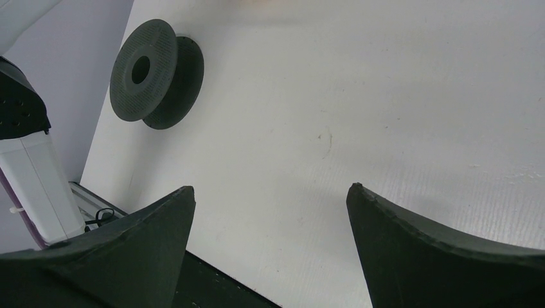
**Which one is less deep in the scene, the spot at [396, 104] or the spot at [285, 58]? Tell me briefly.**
The spot at [396, 104] is the nearer one.

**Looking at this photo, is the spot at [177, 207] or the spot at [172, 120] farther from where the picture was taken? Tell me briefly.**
It would be the spot at [172, 120].

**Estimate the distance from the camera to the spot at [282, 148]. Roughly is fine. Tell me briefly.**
405 millimeters, roughly.

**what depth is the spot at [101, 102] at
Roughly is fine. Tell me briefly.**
It's roughly 745 millimeters from the lens.

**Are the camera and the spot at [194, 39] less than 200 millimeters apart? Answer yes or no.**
no

